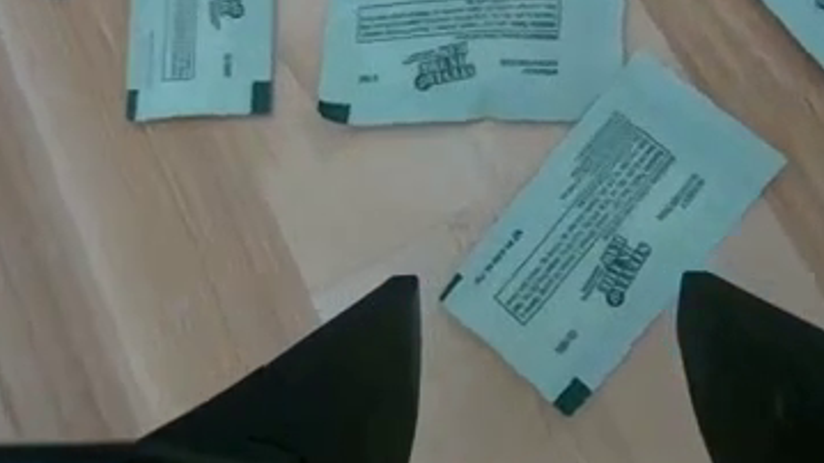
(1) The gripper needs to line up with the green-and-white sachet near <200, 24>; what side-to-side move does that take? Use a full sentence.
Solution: To line the gripper up with the green-and-white sachet near <200, 24>, it needs to move 74 millimeters left.
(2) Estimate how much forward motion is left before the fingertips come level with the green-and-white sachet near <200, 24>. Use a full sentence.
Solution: The remaining forward travel before the fingers are even with the green-and-white sachet near <200, 24> is 70 millimeters.
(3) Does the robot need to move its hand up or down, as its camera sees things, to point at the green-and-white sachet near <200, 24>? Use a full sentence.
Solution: Per the wrist feed, pointing the jaws at the green-and-white sachet near <200, 24> needs a move up.
